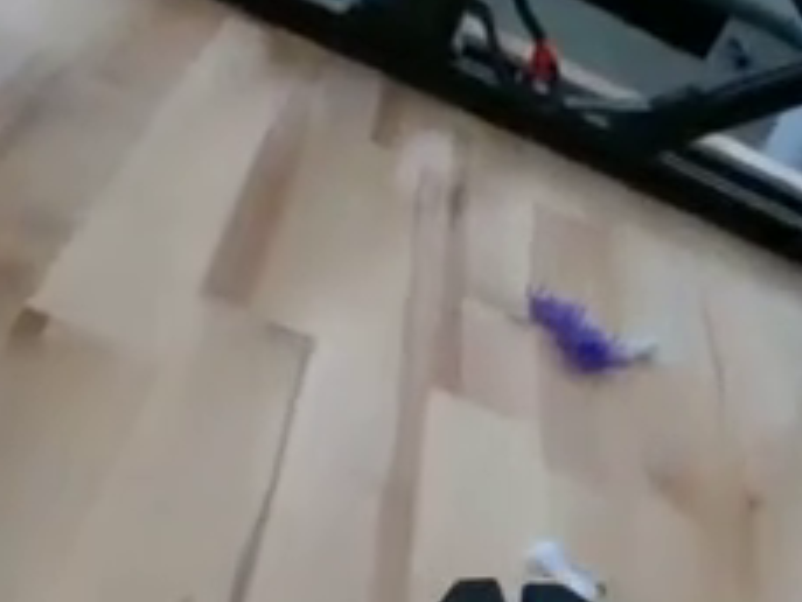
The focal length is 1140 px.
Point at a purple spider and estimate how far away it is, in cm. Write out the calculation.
Pixel: (593, 351)
Edge pixels: (529, 306), (624, 366)
Span in the image = sqrt((624 - 529)**2 + (366 - 306)**2) = 112 px
Physical span ~ 4.7 cm
Distance from the camera = focal length * physical span / span in the image = 1140 * 4.7 / 112 = 47.8 cm
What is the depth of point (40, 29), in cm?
48.5
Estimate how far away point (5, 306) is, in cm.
33.7
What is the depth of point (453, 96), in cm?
62.6
